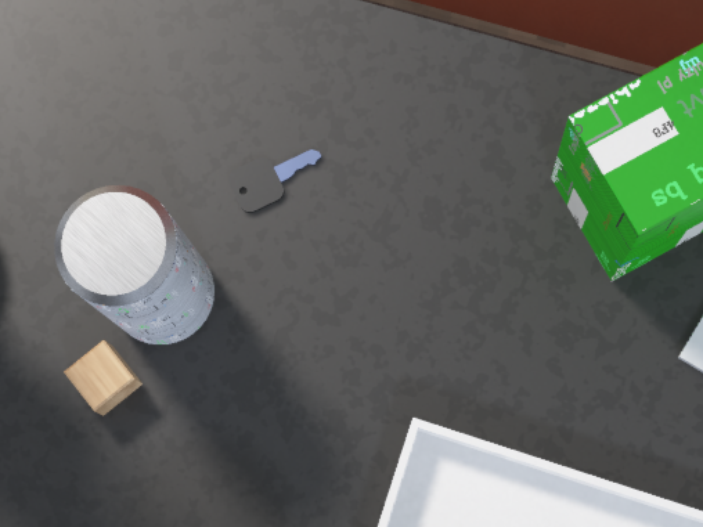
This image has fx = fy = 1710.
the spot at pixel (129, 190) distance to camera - 73.6 cm
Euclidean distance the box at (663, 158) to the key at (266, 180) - 21.9 cm
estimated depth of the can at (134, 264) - 72.8 cm
